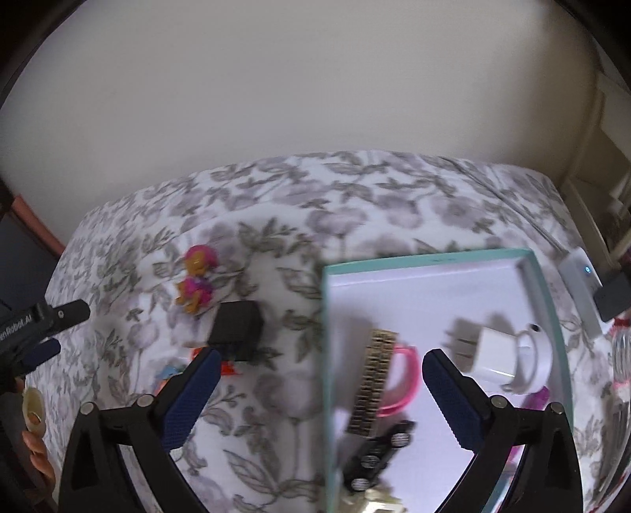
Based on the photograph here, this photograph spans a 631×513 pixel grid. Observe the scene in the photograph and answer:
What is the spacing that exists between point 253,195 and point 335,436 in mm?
315

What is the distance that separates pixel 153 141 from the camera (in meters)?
0.350

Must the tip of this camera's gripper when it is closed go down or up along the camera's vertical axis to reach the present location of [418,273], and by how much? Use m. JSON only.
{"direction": "up", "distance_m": 0.041}

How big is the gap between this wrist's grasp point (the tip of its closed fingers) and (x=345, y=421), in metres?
0.093

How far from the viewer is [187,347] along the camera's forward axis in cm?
22.9

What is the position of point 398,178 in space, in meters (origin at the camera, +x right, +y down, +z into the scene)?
(0.108, -0.138, 0.303)

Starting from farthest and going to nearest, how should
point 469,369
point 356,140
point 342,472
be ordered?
1. point 356,140
2. point 469,369
3. point 342,472

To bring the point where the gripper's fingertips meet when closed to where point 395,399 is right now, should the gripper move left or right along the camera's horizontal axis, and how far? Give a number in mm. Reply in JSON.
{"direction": "right", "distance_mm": 61}

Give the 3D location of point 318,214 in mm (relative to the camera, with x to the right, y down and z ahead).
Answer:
(-1, -77, 285)

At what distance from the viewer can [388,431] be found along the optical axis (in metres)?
0.141

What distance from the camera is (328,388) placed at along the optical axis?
16.6cm

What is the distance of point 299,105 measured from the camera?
0.978ft

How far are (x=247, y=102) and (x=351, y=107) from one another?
16.3cm

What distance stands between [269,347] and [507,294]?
248 millimetres

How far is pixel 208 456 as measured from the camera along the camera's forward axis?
16.9 cm

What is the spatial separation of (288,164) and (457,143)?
0.282 m

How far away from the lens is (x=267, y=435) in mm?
177

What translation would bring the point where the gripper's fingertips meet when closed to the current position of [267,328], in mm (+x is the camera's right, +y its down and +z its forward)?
(-52, 12, 99)

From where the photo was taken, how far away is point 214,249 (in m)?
0.286

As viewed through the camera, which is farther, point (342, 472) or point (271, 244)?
point (271, 244)

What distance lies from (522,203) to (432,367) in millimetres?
332

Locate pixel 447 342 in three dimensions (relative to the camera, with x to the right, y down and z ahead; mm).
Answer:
(113, 57, 190)

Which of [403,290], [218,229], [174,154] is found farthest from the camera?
[174,154]

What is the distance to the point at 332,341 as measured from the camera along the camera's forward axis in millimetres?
209

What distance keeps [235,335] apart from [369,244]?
16.3 cm

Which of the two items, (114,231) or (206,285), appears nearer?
(206,285)

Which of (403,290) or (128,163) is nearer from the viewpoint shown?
(403,290)
